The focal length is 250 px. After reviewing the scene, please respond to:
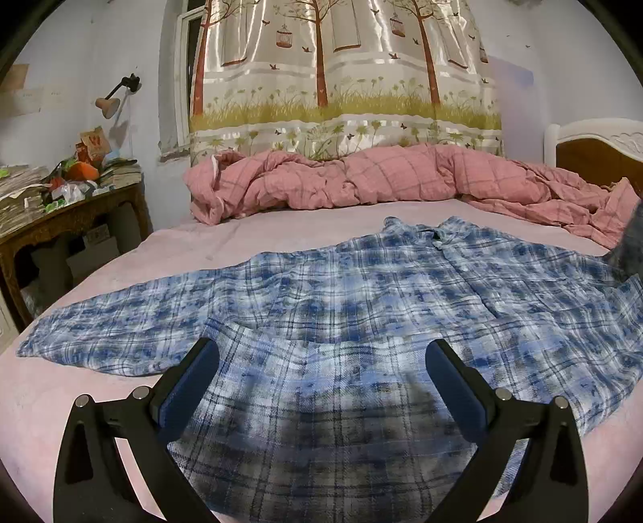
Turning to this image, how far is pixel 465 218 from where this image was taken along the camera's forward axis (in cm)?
55.2

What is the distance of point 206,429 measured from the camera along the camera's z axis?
13.0cm

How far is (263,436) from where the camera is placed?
0.428 ft

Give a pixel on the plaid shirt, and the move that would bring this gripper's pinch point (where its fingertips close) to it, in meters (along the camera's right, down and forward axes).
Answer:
(362, 290), offset (0.051, -0.009, 0.162)

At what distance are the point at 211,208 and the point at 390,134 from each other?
704 millimetres

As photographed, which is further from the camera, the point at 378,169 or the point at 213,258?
the point at 378,169

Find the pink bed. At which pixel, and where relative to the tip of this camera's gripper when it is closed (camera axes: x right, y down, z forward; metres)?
(249, 237), offset (-0.154, -0.103, 0.395)

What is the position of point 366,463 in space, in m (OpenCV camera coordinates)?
(0.027, 0.112, 0.109)

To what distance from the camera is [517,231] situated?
1.461ft

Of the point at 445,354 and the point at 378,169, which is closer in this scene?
the point at 445,354

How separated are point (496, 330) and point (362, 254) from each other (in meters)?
0.242

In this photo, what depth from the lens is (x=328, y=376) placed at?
0.551 ft

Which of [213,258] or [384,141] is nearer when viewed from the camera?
[213,258]

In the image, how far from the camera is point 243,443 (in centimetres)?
12.4

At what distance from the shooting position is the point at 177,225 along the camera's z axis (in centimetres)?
74.8

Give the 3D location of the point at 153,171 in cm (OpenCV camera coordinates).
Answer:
(-87.7, -51.5, 101.3)

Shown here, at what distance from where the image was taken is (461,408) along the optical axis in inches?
2.62

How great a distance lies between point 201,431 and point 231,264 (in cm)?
30.2

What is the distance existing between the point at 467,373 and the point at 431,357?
24 millimetres
